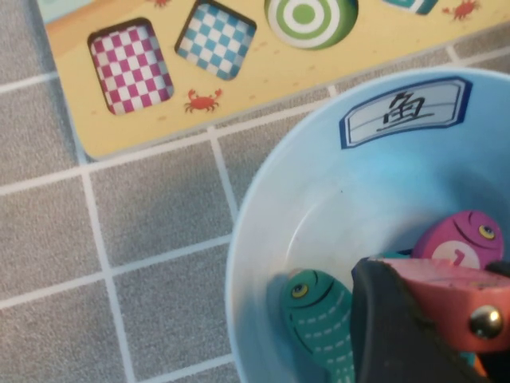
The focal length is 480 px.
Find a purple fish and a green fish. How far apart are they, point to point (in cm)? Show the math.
Purple fish: at (462, 243), depth ≈ 15.3 cm
Green fish: at (319, 319), depth ≈ 14.9 cm
Gap in the image plane ≈ 5.1 cm
Depth gap = 15.3 - 14.9 = 0.4 cm
Straight-line distance = √(gap in the image plane² + depth gap²) = √(5.1² + 0.4²) = 5.1 cm
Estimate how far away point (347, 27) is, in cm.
18.6
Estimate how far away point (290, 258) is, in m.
0.165
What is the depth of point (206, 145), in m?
0.178
